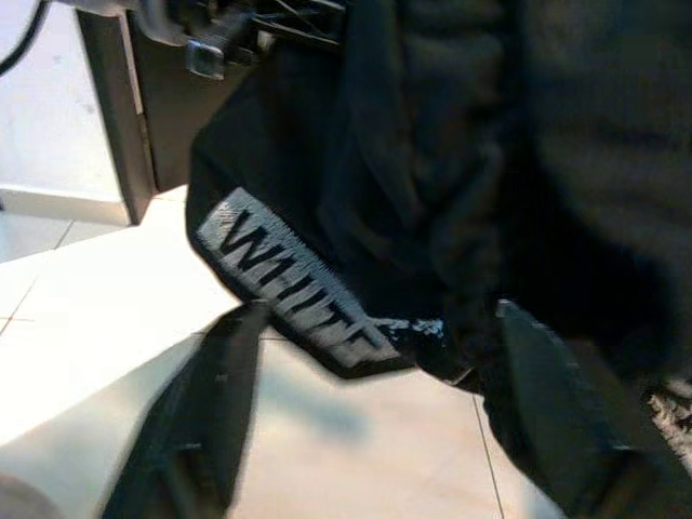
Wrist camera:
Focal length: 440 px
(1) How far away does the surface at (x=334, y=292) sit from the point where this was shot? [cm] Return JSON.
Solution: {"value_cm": 31.4}
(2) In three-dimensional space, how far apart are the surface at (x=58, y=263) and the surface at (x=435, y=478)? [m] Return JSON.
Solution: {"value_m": 0.906}
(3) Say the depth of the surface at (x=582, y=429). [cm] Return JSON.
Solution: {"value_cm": 7.5}
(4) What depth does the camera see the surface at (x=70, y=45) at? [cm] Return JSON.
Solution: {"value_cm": 83.1}
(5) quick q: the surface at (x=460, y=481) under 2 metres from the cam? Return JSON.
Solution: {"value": true}
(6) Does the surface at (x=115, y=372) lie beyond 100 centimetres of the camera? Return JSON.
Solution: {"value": false}
